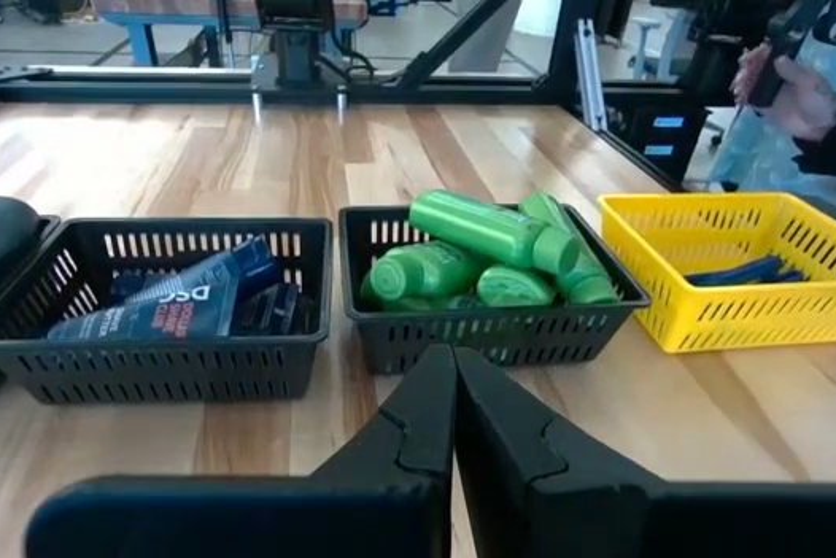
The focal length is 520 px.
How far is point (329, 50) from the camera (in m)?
0.689
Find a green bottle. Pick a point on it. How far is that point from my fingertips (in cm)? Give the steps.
Where the fingertips would meet: at (455, 382), depth ≈ 11.0 cm
Green bottle: at (483, 228), depth ≈ 28.0 cm
Ahead = object depth − fingertip depth = 28.0 − 11.0 = 17.0 cm
Right of the fingertips ≈ 3.2 cm
Down from the fingertips ≈ -5.4 cm
Total distance = √(ahead² + right² + down²) = √(17.0² + 3.2² + (-5.4)²) = 18.1 cm
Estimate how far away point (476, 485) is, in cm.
8.4
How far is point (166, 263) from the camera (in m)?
0.318
